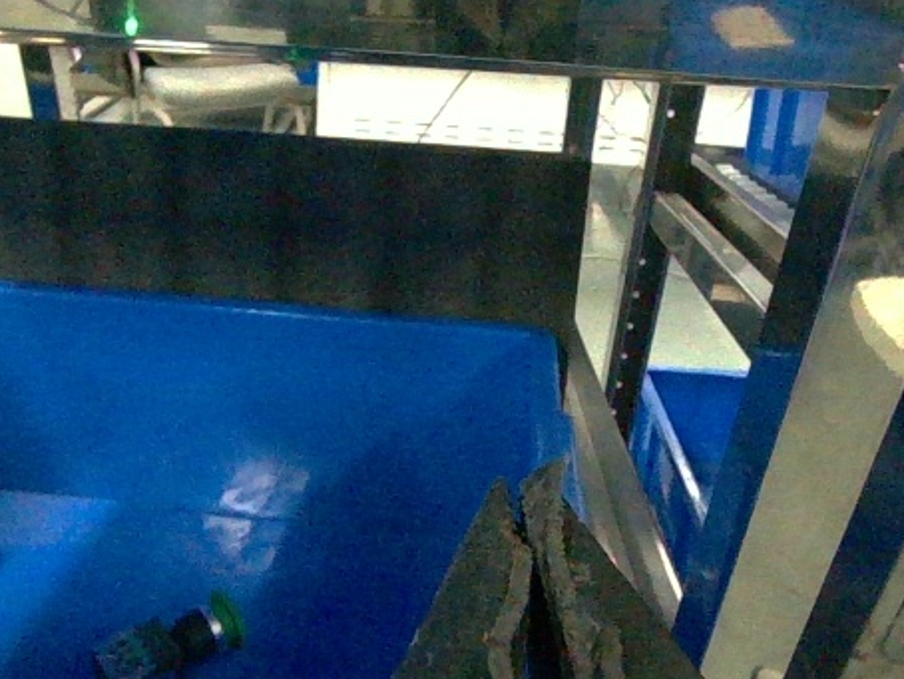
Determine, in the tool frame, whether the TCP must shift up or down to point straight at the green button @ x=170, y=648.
down
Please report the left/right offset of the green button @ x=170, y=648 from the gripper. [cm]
16.4 to the left
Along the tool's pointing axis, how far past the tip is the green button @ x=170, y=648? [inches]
8.2
